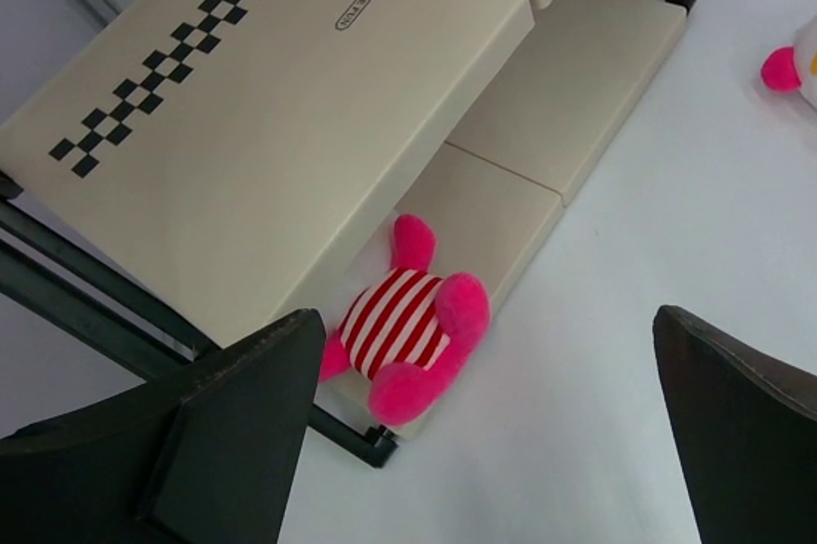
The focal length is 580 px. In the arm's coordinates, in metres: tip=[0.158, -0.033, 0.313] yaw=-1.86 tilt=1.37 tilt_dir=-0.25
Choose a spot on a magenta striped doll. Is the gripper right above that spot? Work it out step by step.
Magenta striped doll: at (408, 322)
Where the gripper would land: (574, 476)
Error right in the image ≈ -0.096 m
Error up in the image ≈ 0.087 m
Image right, in the arm's axes = (cos(yaw), sin(yaw)) = (cos(-1.86), sin(-1.86)) = (-0.285, -0.958)
Image up, in the arm's axes = (-sin(yaw), cos(yaw)) = (0.958, -0.285)
Move = error right * image right + error up * image up = -0.096 * (-0.285, -0.958) + 0.087 * (0.958, -0.285) = (0.111, 0.067) m
Target = tip + move = (0.158, -0.033) + (0.111, 0.067) = (0.269, 0.034) m
Distance to move = sqrt(0.111^2 + 0.067^2) = 0.130 m
Lined up (within 0.02 m)? 0.130 >= 0.02, so no
